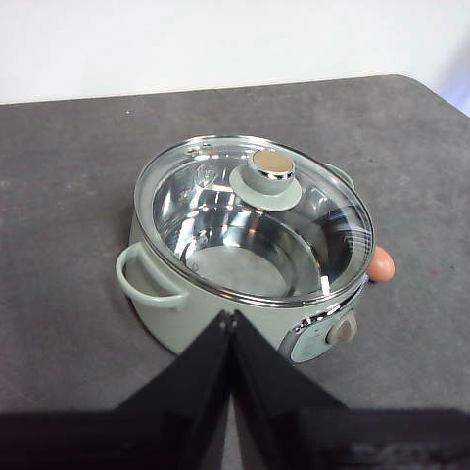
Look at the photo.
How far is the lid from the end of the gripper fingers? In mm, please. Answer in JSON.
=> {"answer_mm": 402}
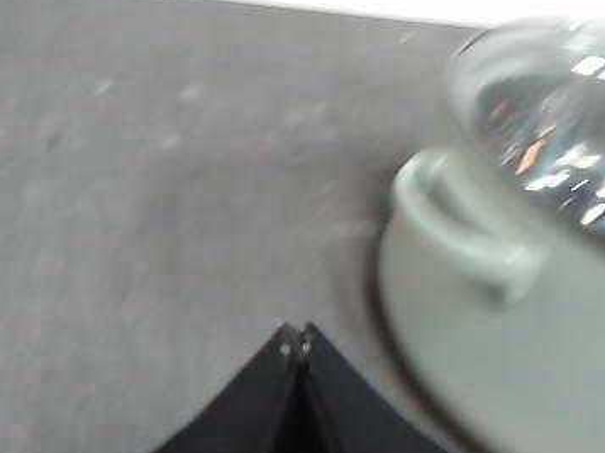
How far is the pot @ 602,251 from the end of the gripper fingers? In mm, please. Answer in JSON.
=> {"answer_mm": 179}
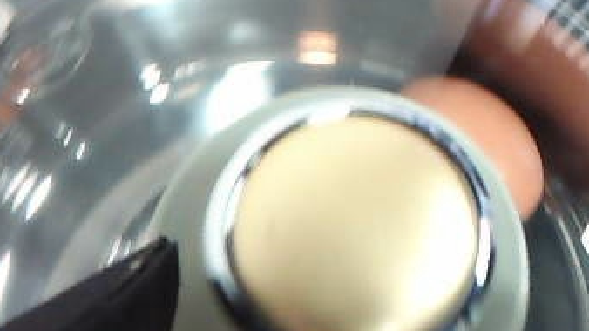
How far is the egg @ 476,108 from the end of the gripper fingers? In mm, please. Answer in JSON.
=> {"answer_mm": 121}
